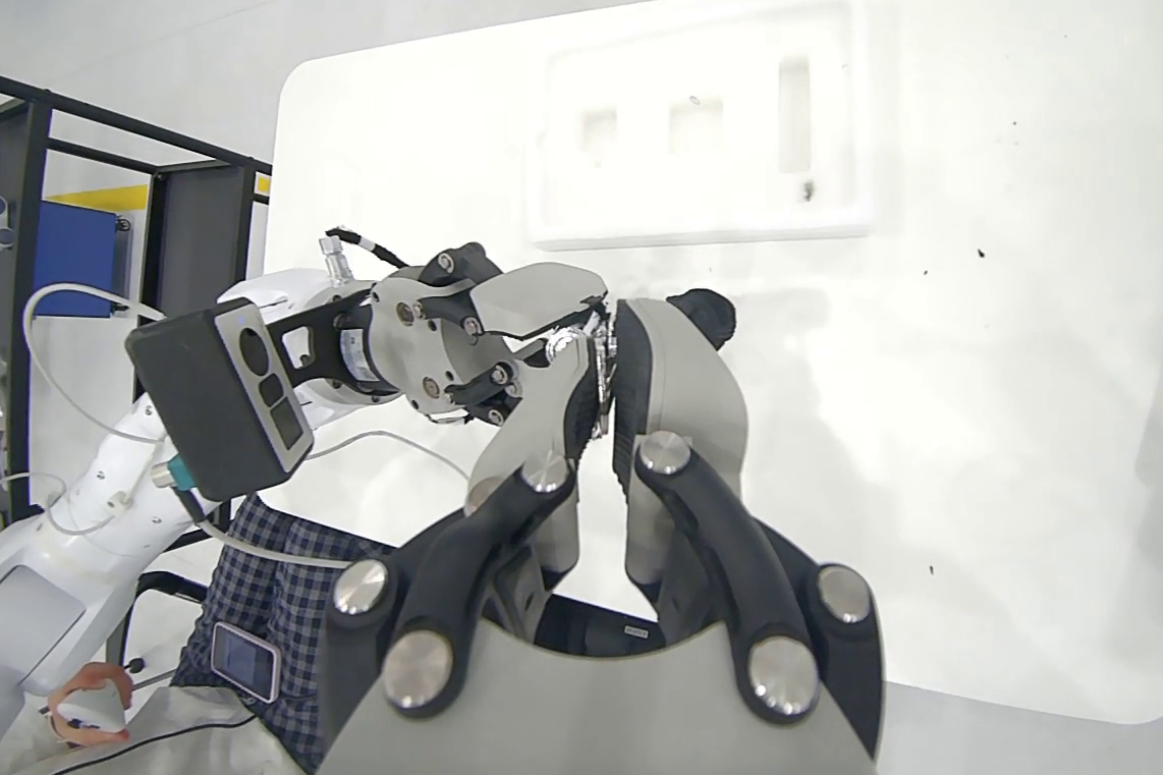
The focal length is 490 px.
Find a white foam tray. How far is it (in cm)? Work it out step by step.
Pixel: (697, 226)
Endpoints: (535, 122), (870, 107)
Span in the image = sqrt((870 - 535)**2 + (122 - 107)**2) = 335 px
True span ~ 30.1 cm
Distance = focal length * true span / span in the image = 490 * 30.1 / 335 = 44.0 cm
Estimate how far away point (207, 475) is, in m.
0.170
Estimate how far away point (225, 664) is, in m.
0.687
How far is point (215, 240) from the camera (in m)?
0.974
